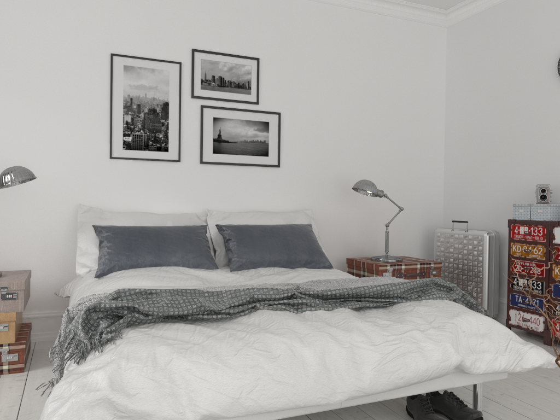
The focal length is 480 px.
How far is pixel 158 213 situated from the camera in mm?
3910

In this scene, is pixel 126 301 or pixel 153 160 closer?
pixel 126 301

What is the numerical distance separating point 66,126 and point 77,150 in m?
0.19

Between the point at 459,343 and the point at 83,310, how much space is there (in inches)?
63.8

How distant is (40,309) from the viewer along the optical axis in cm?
358

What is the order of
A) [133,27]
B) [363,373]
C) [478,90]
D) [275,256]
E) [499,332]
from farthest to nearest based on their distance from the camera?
[478,90] → [133,27] → [275,256] → [499,332] → [363,373]

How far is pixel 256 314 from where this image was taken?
7.26 ft

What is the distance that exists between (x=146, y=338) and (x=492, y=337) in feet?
5.08

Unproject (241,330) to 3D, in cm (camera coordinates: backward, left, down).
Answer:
(-201, 16, 50)

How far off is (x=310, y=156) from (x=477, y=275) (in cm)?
183

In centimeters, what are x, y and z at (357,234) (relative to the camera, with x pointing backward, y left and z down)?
(-466, -74, 24)

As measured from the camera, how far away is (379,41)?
4.72 meters

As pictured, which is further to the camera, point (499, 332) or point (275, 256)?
point (275, 256)

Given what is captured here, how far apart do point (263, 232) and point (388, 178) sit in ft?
5.58

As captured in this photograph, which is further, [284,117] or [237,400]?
[284,117]

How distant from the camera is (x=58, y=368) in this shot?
7.18 ft

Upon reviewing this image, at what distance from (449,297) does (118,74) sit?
289cm

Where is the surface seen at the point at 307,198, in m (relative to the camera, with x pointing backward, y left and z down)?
(-4.44, -0.25, -0.10)

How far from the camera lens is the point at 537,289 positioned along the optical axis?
12.2 feet

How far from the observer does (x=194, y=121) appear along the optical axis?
158 inches

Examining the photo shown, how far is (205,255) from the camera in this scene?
3.39 metres

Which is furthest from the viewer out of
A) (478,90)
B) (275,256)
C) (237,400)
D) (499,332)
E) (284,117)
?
(478,90)

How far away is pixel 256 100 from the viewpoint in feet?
13.8
